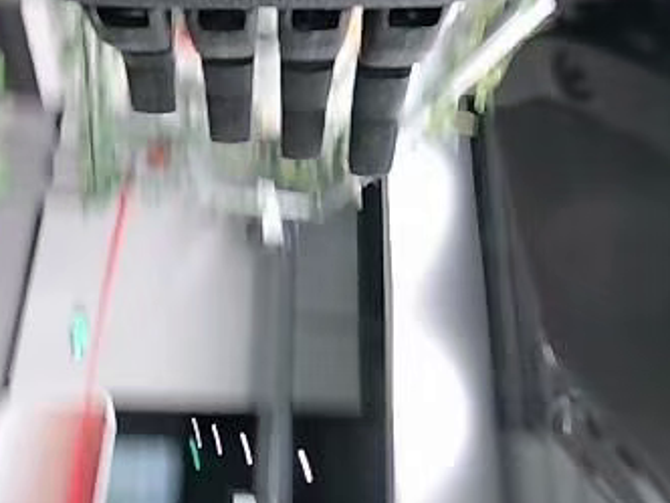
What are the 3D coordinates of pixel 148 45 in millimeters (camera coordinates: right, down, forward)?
(-40, -44, 123)

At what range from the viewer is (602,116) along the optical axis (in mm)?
72

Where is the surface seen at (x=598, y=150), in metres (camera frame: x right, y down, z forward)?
(0.031, -0.012, 0.075)

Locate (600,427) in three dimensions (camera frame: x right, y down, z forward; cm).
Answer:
(4.1, 2.7, 10.5)

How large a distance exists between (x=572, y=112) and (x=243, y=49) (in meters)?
0.089

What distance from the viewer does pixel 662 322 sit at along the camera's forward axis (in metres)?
0.083

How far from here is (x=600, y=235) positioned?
3.24 inches

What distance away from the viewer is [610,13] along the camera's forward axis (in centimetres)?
6.6

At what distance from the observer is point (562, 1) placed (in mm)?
68

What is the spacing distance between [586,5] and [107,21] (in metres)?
0.087

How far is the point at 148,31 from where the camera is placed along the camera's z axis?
0.120 meters

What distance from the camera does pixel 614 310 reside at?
0.294ft

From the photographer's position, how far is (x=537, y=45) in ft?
0.246

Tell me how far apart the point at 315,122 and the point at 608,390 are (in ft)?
0.318

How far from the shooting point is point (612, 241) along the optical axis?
8.1 centimetres
